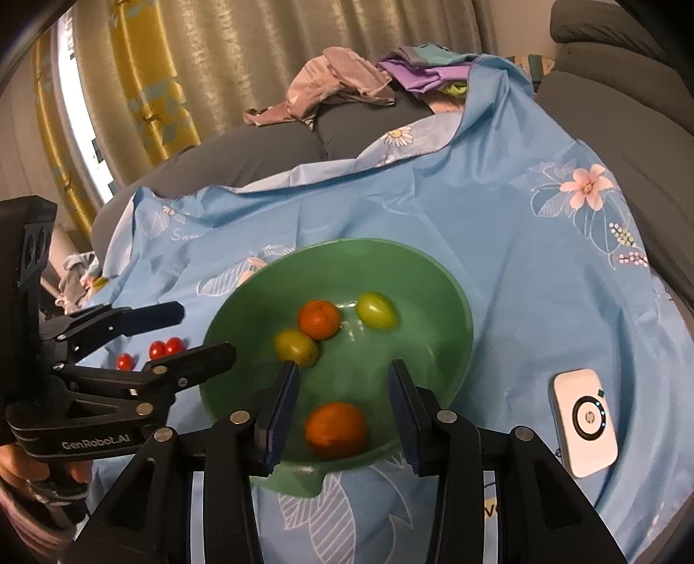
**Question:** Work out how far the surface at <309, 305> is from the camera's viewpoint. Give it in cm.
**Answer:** 26.4 cm.

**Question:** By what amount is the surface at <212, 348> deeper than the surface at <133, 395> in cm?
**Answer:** 4.4 cm.

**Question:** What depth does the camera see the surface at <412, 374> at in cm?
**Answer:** 21.4 cm.

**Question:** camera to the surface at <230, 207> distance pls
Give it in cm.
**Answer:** 54.6 cm.

